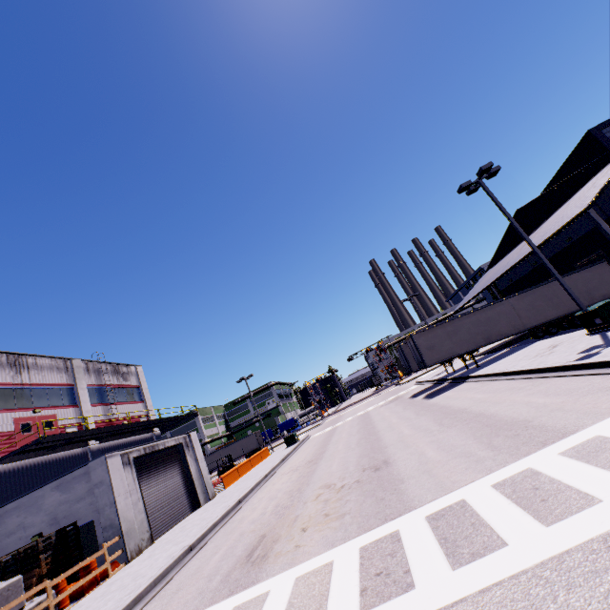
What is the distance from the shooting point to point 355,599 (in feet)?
14.9

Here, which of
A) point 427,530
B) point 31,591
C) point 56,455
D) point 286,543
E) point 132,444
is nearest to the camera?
point 427,530

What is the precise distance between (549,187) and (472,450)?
87.0 ft

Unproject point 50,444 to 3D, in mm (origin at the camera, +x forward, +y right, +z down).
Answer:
(19734, -16435, 9035)

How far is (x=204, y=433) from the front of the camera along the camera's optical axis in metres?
73.5

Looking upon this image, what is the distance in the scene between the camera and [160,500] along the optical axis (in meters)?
17.8

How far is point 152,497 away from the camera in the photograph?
1739 cm

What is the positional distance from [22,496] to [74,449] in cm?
821

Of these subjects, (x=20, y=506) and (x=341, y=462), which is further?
(x=20, y=506)

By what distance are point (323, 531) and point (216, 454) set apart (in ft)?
185

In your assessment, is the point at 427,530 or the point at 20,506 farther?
the point at 20,506

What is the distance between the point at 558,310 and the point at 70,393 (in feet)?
126

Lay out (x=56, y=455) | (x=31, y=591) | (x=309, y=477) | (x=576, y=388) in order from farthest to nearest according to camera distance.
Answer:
(x=56, y=455) → (x=309, y=477) → (x=31, y=591) → (x=576, y=388)

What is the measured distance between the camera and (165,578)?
981 centimetres

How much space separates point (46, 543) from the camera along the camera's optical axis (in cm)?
1296

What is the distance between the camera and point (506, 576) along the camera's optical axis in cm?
367

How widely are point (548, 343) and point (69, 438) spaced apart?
29864 millimetres

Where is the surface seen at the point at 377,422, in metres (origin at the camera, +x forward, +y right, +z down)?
(21.59, 5.16, 8.33)

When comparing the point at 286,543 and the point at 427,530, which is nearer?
the point at 427,530

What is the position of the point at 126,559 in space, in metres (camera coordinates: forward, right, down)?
(13.79, -8.08, 11.53)

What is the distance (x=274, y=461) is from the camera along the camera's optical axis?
2631 cm

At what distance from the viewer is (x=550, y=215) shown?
82.8 feet

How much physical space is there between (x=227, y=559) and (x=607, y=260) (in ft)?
101
